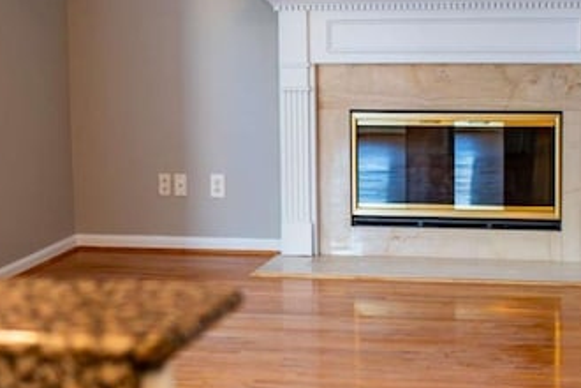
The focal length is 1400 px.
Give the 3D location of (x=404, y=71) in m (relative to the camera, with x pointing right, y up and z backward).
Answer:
(0.53, 0.57, -6.57)

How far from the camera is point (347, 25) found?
21.5 ft

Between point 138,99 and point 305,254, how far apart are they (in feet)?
3.75

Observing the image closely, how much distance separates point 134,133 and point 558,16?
7.02ft

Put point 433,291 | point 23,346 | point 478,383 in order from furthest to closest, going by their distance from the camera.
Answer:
point 433,291 → point 478,383 → point 23,346

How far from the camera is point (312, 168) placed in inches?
263

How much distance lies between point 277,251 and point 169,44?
44.9 inches

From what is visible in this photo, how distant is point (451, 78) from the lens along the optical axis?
6.53 meters

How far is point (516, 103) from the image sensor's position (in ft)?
21.3

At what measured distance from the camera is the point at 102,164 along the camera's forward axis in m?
7.05

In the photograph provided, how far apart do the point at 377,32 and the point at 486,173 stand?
833 mm

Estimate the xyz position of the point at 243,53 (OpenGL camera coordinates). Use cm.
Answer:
(-23, 68, -679)

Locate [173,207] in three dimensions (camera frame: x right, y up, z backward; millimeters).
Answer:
(-586, -66, -7007)

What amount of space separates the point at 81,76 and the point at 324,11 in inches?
51.7

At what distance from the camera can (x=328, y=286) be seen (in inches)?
245

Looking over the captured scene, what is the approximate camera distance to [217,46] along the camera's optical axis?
6805 mm

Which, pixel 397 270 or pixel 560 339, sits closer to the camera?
pixel 560 339

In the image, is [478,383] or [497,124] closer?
[478,383]

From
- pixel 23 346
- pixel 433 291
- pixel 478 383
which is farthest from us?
pixel 433 291

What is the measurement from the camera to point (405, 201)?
6675 millimetres

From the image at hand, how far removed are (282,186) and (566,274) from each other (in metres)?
1.39

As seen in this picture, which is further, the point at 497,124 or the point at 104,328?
the point at 497,124

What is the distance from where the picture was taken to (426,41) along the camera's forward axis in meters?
6.49
